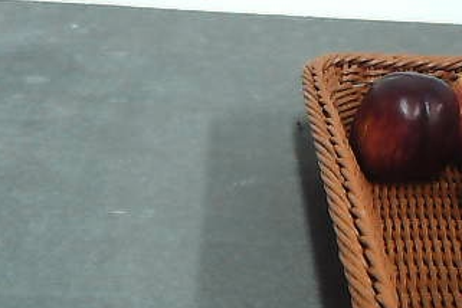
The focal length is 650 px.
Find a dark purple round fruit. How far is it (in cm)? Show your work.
Location: (408, 118)
Edges: (351, 127), (458, 127)
Apparent span = 458 - 351 = 107 px
Physical span ≈ 6.1 cm
Distance from the camera = focal length * physical span / apparent span = 650 * 6.1 / 107 = 37.1 cm
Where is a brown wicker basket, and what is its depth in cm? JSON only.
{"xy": [429, 266], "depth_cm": 32.8}
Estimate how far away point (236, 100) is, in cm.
51.5
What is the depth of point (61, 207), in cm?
37.3
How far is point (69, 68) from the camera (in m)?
0.551
